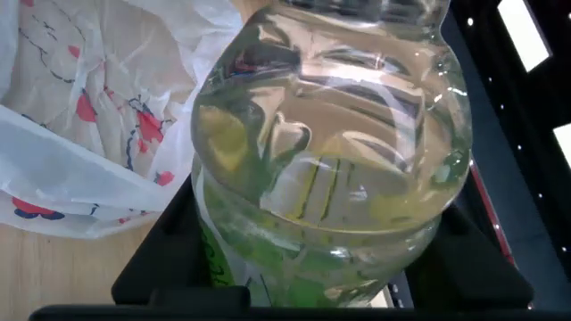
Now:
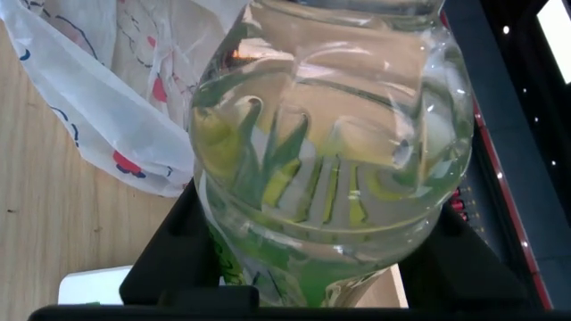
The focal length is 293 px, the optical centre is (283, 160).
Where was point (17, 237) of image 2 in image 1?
out of view
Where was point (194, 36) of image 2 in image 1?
[133, 41]
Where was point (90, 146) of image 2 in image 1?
out of view
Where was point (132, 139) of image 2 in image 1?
[33, 178]
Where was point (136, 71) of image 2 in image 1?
[50, 89]
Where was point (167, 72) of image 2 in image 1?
[96, 87]
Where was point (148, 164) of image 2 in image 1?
[63, 204]
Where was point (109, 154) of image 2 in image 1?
[5, 199]
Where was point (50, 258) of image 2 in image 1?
out of view
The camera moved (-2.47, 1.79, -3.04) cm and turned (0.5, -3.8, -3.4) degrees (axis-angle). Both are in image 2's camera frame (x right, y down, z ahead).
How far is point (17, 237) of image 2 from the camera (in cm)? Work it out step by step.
Match in image 1: out of view, so can't triangulate
Depth ~ 15.6 cm
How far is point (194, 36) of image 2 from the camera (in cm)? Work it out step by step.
Match in image 1: (133, 41)
Lens distortion: small
With the camera's turn undone = (133, 41) rotated by (-0.5, 3.8, 3.4) degrees = (164, 40)
Shift in x = 164 - 194 = -30 px
Pixels from centre = 164 - 283 = -119 px
Depth = (focal length * move right - pixels from centre * move ahead) / shift = (293 * (-2.47) - (-119) * (-3.04)) / (-30) = (-723.71 - 361.76) / (-30) = -1085.47 / (-30) = 36.2 cm
